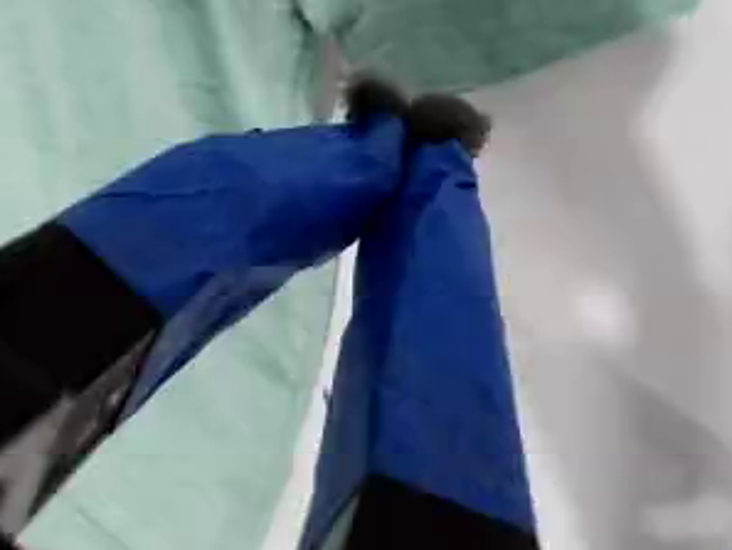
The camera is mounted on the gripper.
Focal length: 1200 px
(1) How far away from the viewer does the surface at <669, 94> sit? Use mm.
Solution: 264 millimetres
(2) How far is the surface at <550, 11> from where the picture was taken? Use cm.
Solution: 26.3 centimetres
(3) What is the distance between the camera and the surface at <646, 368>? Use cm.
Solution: 28.7 centimetres
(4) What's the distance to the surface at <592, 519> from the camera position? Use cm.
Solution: 30.7 centimetres
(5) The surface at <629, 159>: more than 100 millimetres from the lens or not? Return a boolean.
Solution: true
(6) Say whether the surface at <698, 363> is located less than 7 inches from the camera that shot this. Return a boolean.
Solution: false
